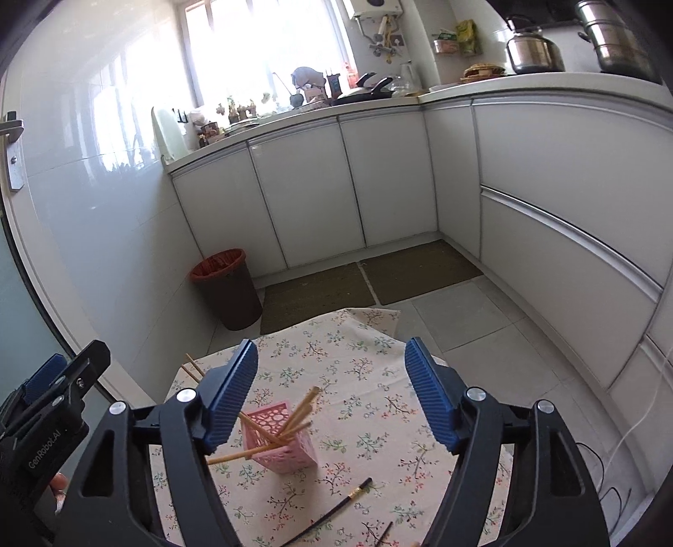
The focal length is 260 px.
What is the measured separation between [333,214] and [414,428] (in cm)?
100.1

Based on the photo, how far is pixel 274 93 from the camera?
135.0 cm

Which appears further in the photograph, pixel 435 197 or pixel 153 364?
pixel 435 197

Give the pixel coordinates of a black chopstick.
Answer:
(333, 511)

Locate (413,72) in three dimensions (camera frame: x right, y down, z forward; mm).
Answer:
(496, -1259, 1156)

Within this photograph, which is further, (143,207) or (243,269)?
(243,269)

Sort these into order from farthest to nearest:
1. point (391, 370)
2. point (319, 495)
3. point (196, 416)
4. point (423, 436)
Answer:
point (391, 370)
point (423, 436)
point (319, 495)
point (196, 416)

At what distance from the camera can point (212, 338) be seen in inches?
42.51

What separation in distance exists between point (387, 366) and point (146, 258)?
2.741 feet

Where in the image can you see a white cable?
(637,424)

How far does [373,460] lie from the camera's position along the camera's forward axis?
0.308 meters

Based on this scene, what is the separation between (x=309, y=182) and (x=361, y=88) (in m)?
0.610

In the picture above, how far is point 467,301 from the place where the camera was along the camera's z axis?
90.3cm

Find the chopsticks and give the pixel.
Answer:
(301,410)

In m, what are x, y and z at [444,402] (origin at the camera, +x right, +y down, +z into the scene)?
(0.037, 0.041, 0.073)

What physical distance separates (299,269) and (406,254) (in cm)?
55.4

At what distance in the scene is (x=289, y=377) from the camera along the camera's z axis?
48.4 cm

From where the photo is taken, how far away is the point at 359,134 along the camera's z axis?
100.5cm

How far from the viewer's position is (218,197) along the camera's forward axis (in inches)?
41.76

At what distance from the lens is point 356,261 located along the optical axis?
4.421 ft
